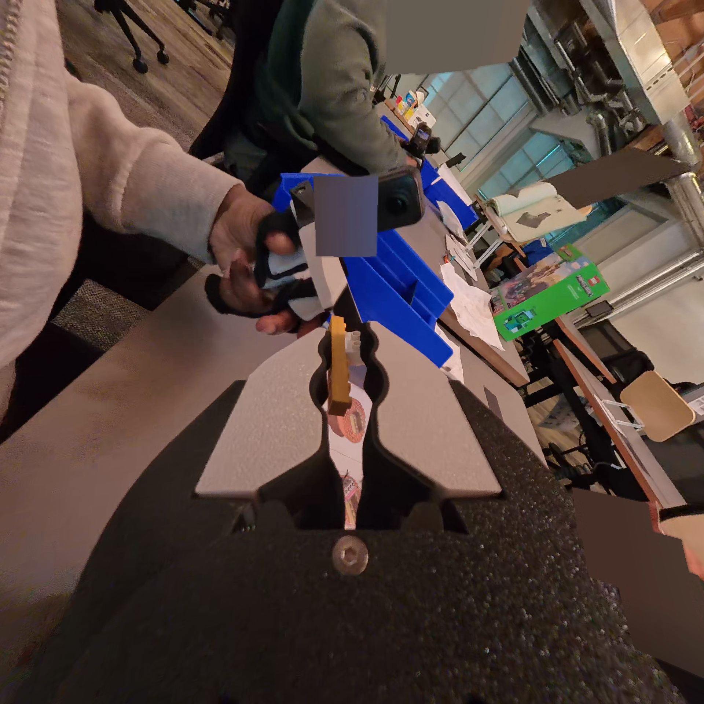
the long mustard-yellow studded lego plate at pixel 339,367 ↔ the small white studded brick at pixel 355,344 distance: 1.5 centimetres.
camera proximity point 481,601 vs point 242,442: Point 481,601.
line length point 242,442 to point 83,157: 27.6 centimetres.
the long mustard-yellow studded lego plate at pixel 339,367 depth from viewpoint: 12.2 centimetres.
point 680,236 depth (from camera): 448.0 centimetres.
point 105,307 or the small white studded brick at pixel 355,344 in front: The small white studded brick at pixel 355,344.
